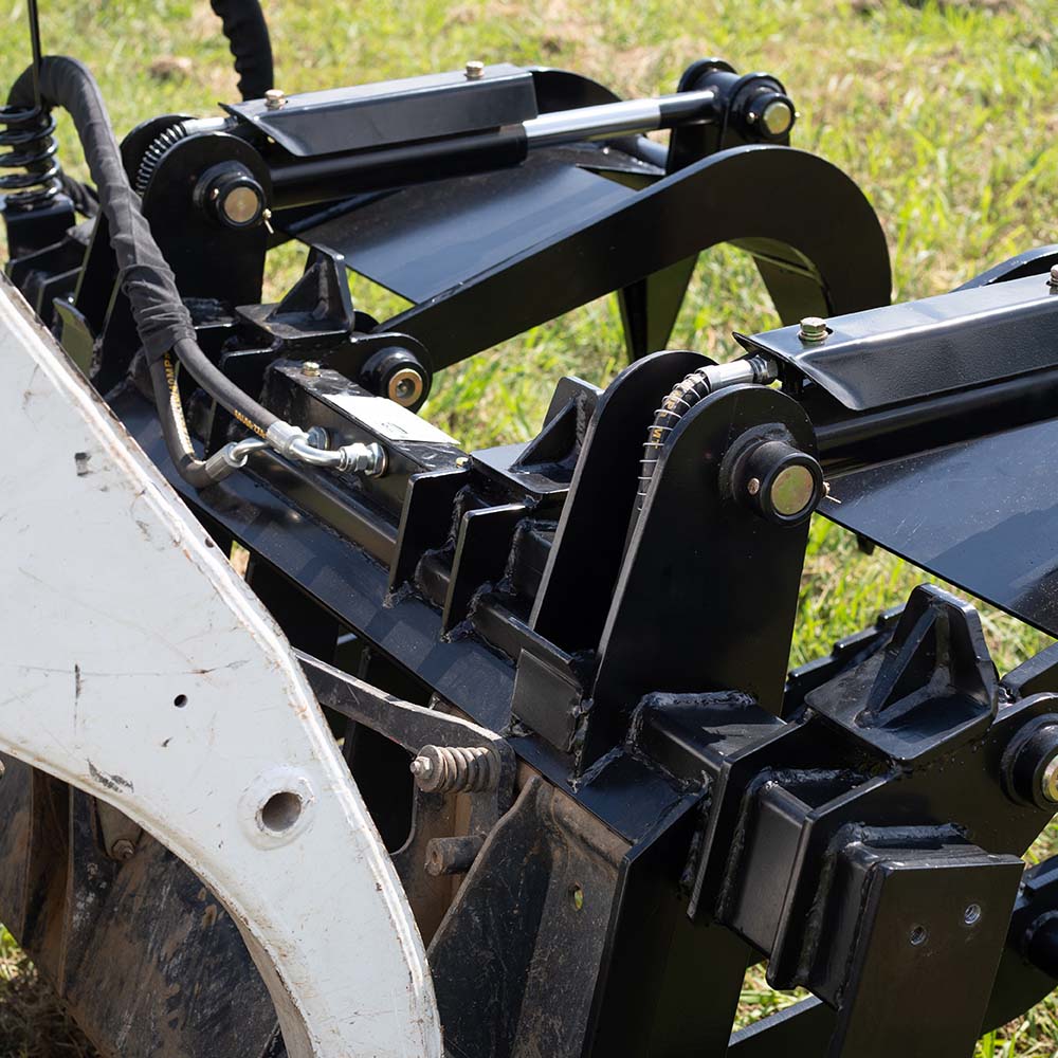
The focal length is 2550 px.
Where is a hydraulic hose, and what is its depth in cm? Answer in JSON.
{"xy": [134, 240], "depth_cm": 282.0}
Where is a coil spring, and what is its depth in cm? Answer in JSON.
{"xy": [455, 769], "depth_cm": 235.0}
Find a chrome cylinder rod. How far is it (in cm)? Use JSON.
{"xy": [619, 119], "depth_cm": 346.6}
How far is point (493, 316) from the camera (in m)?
3.168
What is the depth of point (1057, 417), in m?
2.608
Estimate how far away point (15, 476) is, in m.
1.907
